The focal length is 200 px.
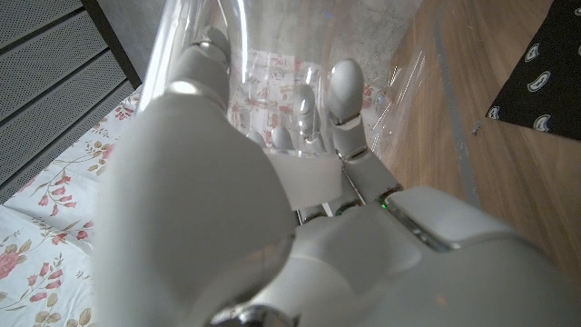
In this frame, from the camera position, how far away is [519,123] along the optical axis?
0.749 ft

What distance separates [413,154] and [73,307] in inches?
28.65

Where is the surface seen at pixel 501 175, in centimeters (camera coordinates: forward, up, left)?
(23.4, -0.8, -24.9)

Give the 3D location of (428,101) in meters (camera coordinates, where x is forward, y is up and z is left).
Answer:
(0.445, 0.136, -0.313)

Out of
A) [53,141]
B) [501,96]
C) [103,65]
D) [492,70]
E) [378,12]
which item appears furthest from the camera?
[103,65]

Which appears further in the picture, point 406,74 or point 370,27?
point 370,27

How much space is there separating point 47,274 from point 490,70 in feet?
2.775

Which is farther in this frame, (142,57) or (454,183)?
(142,57)

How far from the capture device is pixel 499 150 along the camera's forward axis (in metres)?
0.246

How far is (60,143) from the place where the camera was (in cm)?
111.1

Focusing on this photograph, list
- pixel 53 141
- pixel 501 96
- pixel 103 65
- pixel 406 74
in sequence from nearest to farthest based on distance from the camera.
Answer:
pixel 501 96 < pixel 406 74 < pixel 53 141 < pixel 103 65

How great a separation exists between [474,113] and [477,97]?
0.075 ft

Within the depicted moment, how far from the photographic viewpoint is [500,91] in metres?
0.266

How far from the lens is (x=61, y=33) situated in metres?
1.001

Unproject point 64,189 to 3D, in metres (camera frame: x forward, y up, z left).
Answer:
(0.496, -0.048, 0.546)

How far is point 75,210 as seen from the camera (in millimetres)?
479

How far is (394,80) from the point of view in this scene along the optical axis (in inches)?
28.01

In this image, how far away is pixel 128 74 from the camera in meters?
1.389

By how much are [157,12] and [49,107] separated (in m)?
0.710

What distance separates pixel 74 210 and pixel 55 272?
5.22 inches

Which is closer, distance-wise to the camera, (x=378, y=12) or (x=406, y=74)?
(x=406, y=74)

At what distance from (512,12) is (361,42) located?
613 mm

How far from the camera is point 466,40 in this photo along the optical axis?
378mm
